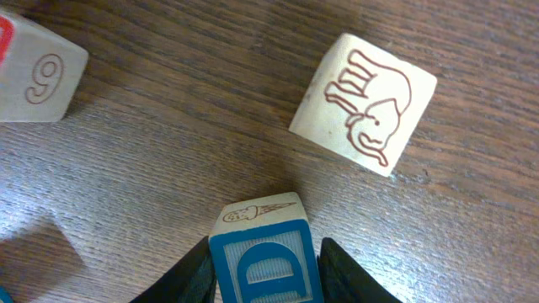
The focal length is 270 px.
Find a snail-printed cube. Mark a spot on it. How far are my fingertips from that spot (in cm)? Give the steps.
Where the fingertips would meet: pixel (266, 251), depth: about 9.5 cm
Snail-printed cube: pixel (261, 241), depth: about 8.1 cm
Forward = object depth - fingertip depth = 8.1 - 9.5 = -1.4 cm
Right of the fingertips: about -0.1 cm
Down from the fingertips: about -0.8 cm
Straight-line distance = sqrt(forward^2 + right^2 + down^2) = sqrt((-1.4)^2 + (-0.1)^2 + (-0.8)^2) = 1.6 cm
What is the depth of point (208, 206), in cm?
10.9
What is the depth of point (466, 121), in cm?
10.5
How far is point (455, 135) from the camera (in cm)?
10.6
